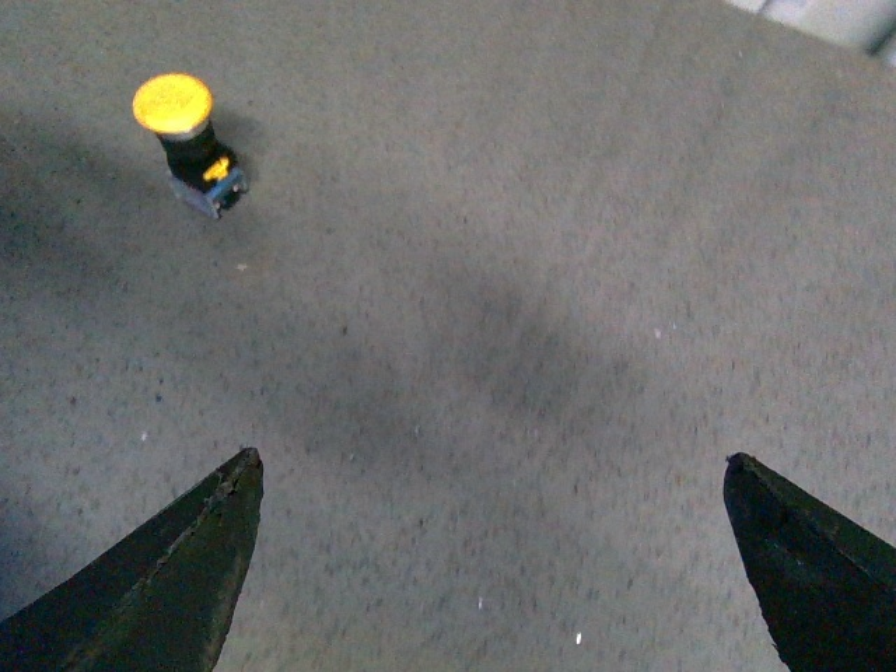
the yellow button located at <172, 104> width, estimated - 37 mm
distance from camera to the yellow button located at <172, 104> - 275 mm
